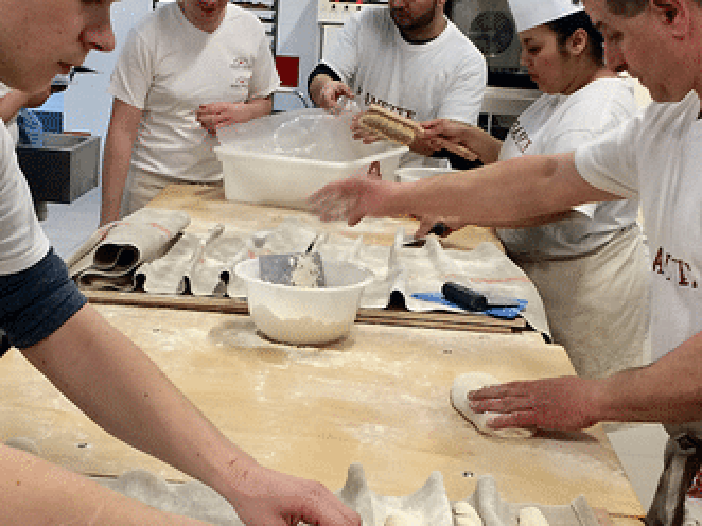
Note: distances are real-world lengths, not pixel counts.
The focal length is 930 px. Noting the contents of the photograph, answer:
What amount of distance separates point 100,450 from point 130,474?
12cm

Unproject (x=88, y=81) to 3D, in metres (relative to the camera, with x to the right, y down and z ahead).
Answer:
(-1.77, -1.22, 6.15)

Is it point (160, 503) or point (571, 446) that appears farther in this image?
point (571, 446)

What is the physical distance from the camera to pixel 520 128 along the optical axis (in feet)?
8.67

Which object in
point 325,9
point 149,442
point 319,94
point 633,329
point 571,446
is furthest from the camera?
point 325,9

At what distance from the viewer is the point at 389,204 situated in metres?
2.11

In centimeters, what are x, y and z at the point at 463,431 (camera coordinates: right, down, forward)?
(16, 24, 135)

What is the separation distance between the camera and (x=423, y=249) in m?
2.31

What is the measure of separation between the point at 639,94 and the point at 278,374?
4783mm

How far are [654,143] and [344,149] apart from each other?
4.62ft

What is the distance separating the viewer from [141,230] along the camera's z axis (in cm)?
203

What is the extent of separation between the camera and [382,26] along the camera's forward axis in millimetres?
3328

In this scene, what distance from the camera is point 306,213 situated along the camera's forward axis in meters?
2.69

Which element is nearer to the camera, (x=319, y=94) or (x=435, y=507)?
(x=435, y=507)

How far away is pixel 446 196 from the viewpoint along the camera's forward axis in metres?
2.08

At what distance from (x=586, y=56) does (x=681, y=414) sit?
4.31 ft

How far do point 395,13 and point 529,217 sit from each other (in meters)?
1.42

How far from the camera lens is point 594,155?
1772mm

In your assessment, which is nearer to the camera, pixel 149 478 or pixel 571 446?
pixel 149 478

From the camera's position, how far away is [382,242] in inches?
94.5

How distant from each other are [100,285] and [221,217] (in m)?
0.72

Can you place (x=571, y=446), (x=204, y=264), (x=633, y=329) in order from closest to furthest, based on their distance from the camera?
(x=571, y=446), (x=204, y=264), (x=633, y=329)

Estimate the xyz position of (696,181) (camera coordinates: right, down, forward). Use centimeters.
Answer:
(50, -12, 135)
